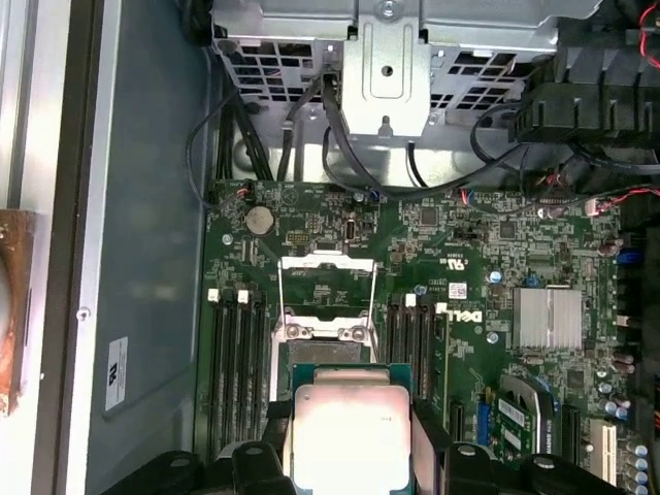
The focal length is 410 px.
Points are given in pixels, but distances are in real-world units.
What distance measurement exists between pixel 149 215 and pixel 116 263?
0.04 metres

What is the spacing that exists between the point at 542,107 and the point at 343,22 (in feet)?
0.40

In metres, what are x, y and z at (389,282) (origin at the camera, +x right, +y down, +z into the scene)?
(0.044, 0.022, 0.296)

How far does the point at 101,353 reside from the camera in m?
0.17

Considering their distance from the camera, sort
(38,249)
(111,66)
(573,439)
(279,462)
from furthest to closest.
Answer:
(38,249), (573,439), (111,66), (279,462)

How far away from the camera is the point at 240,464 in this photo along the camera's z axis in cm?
9.9

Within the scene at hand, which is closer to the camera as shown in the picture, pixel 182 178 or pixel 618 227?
pixel 182 178

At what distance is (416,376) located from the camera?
287 millimetres

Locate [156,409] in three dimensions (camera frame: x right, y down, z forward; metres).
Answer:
(-0.097, 0.089, 0.229)

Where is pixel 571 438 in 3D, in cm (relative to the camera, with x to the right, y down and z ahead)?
(16.9, 13.0, 28.1)

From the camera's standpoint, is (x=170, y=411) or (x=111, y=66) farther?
(x=170, y=411)

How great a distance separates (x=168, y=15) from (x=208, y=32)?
37mm

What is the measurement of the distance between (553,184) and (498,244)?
58 mm

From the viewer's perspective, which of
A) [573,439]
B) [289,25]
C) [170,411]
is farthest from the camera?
[573,439]

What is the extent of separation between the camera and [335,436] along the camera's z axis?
14.6 centimetres

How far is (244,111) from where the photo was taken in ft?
1.01

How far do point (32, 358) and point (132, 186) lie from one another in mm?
226

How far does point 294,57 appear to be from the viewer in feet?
0.80

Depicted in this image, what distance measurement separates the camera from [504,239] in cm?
29.8

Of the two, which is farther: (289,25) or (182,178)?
(182,178)

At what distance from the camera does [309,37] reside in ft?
0.74

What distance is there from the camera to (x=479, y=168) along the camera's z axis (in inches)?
11.30

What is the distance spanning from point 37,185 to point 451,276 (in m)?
0.33
